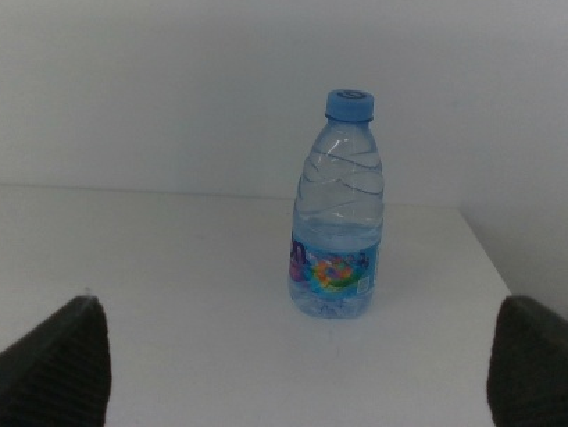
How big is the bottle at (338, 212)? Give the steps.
Real size: about 16.5 cm
Endpoints: (330, 316), (348, 91)
Size in the image = sqrt((348 - 330)^2 + (316 - 91)^2) = 226 px
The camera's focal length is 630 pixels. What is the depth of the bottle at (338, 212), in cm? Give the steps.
Depth = focal length * real size / size in the image = 630 * 16.5 / 226 = 46.0 cm
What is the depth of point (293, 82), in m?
0.618
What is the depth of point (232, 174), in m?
0.656
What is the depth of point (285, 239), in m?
0.593
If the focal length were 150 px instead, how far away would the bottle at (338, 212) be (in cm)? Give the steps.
Depth = focal length * real size / size in the image = 150 * 16.5 / 226 = 11.0 cm
